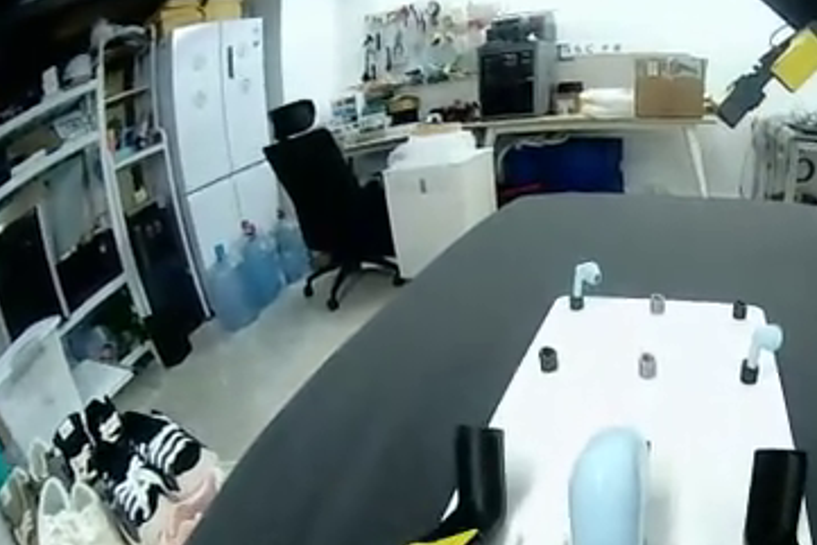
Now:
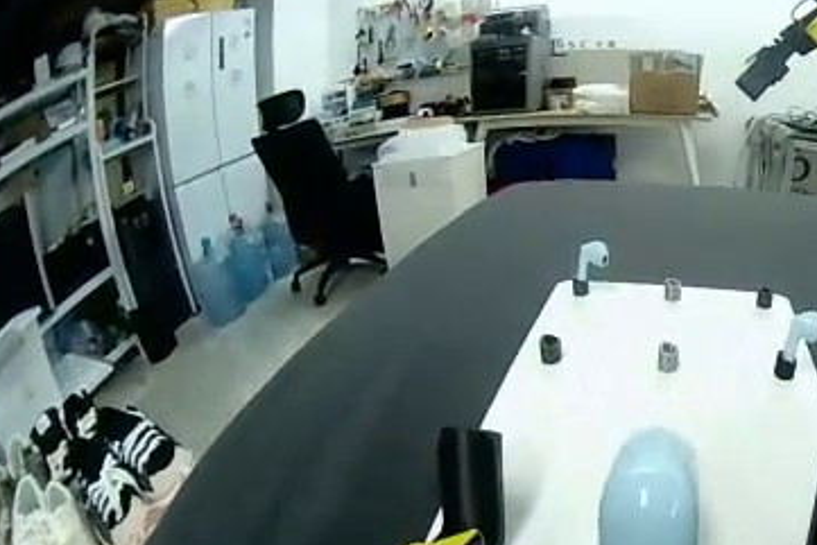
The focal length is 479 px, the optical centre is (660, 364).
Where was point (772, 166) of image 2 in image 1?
[777, 167]
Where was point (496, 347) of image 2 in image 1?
[502, 357]
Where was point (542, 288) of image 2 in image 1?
[542, 303]
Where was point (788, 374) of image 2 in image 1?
[752, 379]
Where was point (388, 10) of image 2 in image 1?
[394, 17]
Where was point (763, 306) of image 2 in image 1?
[738, 317]
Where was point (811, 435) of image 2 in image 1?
[766, 432]
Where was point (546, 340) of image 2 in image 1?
[545, 351]
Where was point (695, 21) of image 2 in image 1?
[697, 24]
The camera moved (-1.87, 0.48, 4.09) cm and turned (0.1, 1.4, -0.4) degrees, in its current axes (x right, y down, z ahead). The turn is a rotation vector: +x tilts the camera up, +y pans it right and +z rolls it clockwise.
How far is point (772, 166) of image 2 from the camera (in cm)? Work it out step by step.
Match in image 1: (777, 167)
Lens distortion: too large to triangulate
Estimated depth ≈ 230.4 cm
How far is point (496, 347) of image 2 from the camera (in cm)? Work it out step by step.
Match in image 1: (502, 357)
Lens distortion: small
Without the rotation = (502, 357) rotated by (-0.1, -1.4, 0.4) degrees = (489, 357)
Shift in y = 357 − 347 = 10 px
Pixels from centre = 357 − 364 = -7 px
Depth = (focal length × move down − pixels from centre × move ahead) / shift = (479 × 0.48 − (-7) × 4.09) / 10 = (229.92 − (-28.63)) / 10 = 258.55 / 10 = 25.9 cm
